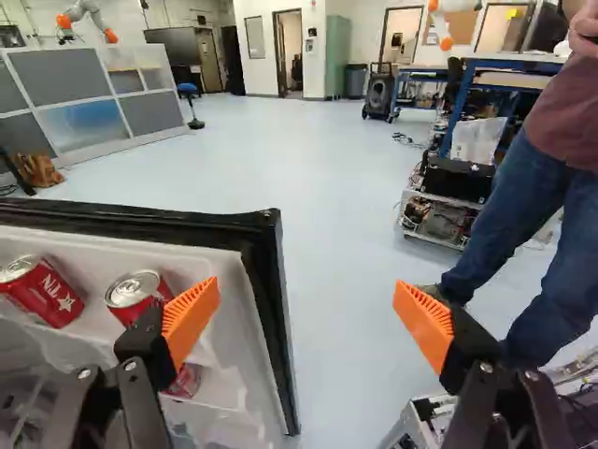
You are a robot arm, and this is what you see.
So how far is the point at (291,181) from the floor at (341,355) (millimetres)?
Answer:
roughly 1655 mm
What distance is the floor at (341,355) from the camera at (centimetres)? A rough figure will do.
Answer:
roughly 86 cm
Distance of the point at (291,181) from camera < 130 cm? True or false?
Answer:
false
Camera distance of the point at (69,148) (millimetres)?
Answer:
roughly 2575 mm
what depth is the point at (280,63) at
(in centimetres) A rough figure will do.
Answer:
roughly 625 cm
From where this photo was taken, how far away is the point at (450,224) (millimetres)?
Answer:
roughly 1281 mm
